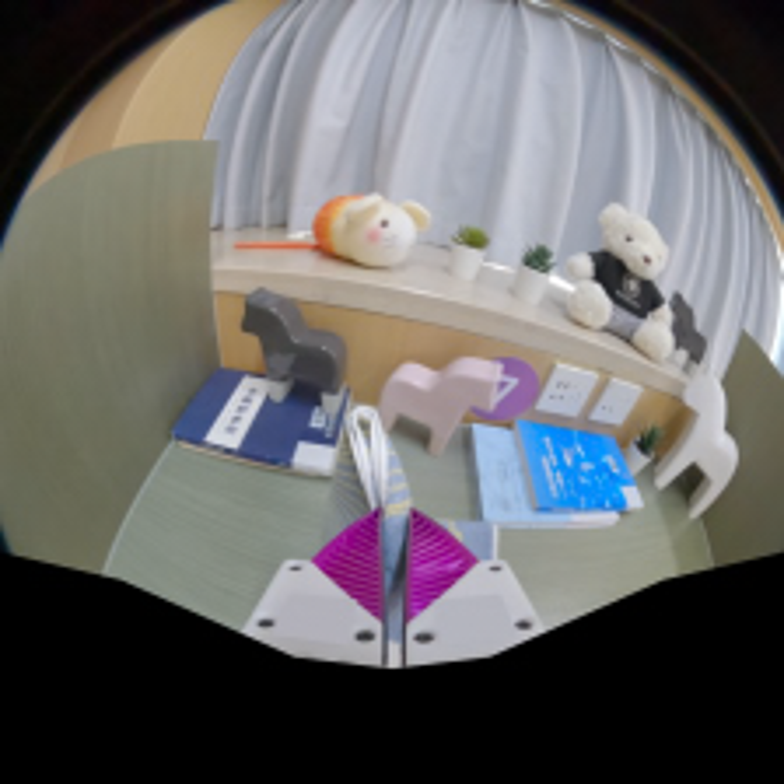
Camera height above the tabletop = 31.8 centimetres
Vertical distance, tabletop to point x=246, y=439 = 3.3 centimetres
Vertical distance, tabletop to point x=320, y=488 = 0.0 centimetres
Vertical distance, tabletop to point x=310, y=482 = 0.0 centimetres
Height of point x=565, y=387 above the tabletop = 11.3 centimetres
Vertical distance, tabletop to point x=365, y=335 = 12.4 centimetres
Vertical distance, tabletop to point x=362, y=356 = 9.0 centimetres
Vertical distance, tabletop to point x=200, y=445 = 2.2 centimetres
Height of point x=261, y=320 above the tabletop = 15.9 centimetres
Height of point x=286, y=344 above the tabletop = 13.2 centimetres
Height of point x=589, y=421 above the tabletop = 5.7 centimetres
